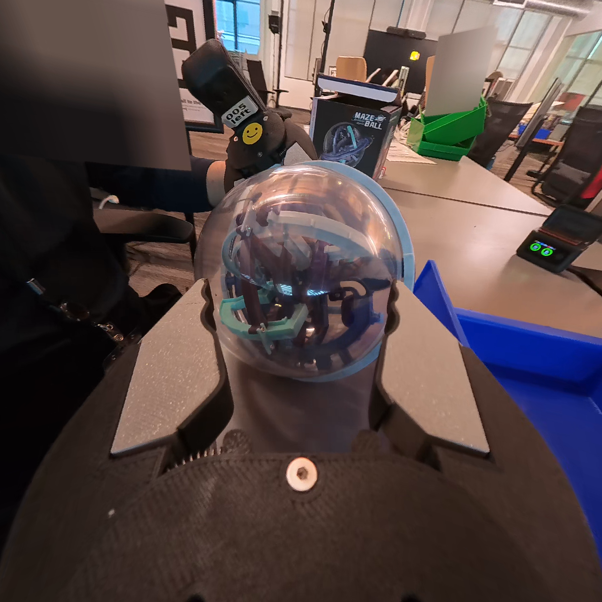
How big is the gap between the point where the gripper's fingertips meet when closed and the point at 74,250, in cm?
29.0

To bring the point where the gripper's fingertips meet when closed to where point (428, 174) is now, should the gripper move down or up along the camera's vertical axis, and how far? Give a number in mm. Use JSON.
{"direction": "up", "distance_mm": 411}

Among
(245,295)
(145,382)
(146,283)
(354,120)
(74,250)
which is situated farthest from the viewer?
(146,283)

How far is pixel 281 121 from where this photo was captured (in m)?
0.276

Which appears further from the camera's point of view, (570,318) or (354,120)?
(354,120)

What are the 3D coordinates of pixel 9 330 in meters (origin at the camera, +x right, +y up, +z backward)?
(-0.262, -0.027, -0.227)

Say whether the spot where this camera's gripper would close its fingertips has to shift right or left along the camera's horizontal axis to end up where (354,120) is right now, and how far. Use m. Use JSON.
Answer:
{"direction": "right", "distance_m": 0.115}

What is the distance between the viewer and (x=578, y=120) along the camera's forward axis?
1.974m

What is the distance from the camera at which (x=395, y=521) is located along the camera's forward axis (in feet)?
0.144

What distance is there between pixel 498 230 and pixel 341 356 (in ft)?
1.985

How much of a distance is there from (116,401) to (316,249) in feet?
0.343

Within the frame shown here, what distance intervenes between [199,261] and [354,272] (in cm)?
9.7

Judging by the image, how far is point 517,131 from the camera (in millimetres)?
3353

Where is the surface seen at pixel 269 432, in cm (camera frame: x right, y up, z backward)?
(-2.4, -10.0, -19.1)

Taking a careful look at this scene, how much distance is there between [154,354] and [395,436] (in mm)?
77

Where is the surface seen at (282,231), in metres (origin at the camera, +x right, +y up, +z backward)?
(-0.010, 0.038, -0.137)

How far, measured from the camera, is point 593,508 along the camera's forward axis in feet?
0.587

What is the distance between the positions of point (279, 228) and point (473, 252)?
464mm

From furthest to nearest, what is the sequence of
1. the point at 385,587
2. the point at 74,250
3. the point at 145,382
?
1. the point at 74,250
2. the point at 145,382
3. the point at 385,587

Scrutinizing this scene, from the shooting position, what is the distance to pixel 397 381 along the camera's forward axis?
7.4cm

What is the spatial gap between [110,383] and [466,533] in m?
0.089

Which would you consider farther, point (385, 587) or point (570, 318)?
point (570, 318)

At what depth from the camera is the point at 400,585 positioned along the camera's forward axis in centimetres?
3.8

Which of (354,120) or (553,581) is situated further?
(354,120)

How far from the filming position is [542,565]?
0.042m

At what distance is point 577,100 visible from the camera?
4817 mm

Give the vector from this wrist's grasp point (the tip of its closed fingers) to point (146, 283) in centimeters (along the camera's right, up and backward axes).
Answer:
(-85.0, 8.2, -123.5)
